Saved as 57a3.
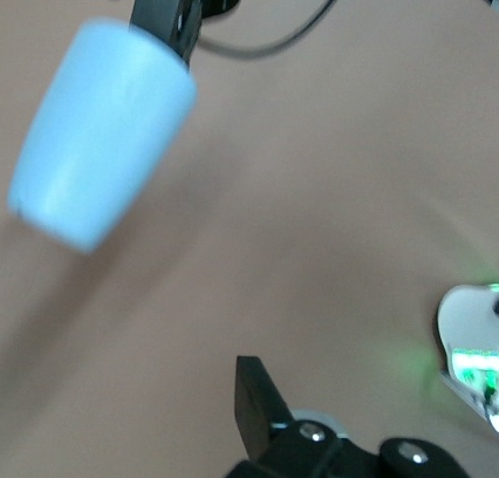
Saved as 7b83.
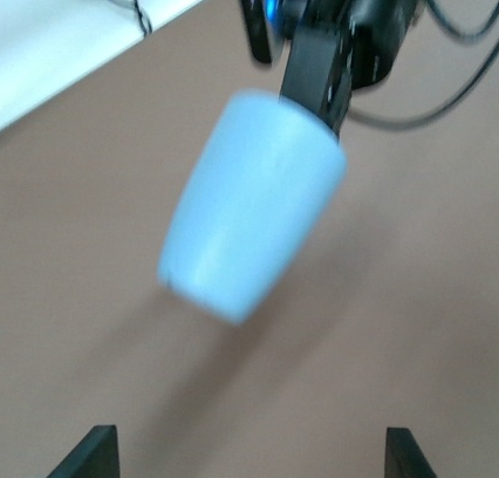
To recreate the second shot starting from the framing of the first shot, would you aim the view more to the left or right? left
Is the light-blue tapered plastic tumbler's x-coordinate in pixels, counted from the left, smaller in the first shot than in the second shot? yes
